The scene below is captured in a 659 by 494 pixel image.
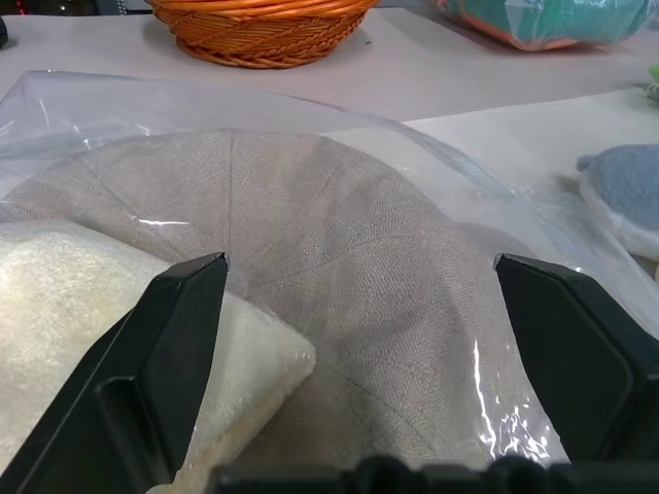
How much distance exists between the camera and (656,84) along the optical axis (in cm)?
41.7

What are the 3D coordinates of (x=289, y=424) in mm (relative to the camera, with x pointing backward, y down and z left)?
(-133, 58, 13)

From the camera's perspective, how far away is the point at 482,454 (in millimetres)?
127

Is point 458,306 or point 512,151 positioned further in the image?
point 512,151

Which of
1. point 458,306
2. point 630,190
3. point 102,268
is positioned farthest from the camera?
point 630,190

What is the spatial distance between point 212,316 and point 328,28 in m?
0.37

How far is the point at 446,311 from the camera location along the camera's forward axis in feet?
0.52

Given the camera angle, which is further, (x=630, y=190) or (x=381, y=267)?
(x=630, y=190)

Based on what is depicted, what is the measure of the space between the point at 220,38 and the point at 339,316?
312 mm

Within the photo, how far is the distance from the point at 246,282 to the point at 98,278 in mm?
63

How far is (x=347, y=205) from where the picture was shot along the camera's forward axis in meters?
0.18

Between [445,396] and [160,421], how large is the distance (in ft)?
0.34

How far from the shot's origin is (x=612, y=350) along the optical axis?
64 mm

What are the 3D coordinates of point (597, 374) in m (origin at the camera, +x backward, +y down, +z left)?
(-0.067, 0.021, -0.045)

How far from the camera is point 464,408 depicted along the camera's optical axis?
136 mm

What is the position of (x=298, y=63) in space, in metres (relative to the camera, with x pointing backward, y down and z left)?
(-0.414, -0.189, 0.032)

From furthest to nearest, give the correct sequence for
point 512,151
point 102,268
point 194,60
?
point 194,60, point 512,151, point 102,268

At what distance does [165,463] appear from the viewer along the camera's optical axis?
2.69 inches

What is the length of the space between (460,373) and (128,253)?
4.70 inches

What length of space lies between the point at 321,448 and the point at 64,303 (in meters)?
0.09

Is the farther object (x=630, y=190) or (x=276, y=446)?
(x=630, y=190)

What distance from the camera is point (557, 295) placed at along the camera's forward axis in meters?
0.08

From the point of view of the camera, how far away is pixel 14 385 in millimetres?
96
